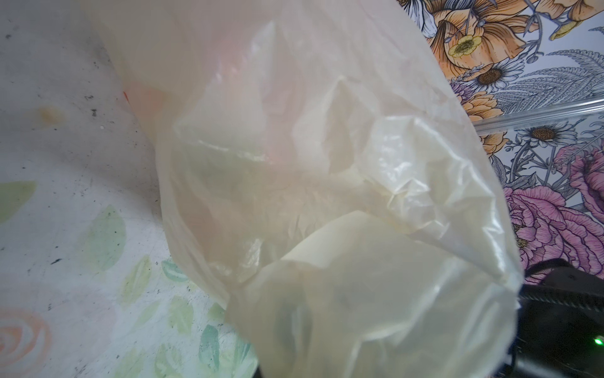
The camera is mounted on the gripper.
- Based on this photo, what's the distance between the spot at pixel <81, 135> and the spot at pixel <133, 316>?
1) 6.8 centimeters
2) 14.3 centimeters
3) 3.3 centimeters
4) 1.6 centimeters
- 2
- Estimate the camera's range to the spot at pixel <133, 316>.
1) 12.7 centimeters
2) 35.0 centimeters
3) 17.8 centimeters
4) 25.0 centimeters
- 3
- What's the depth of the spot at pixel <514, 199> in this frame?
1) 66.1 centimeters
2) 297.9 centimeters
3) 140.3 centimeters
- 1
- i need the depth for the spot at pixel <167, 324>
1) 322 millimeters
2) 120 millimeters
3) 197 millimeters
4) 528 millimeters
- 3
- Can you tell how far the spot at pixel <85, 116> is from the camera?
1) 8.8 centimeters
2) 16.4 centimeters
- 2
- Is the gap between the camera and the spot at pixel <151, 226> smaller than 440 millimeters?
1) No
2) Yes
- 2
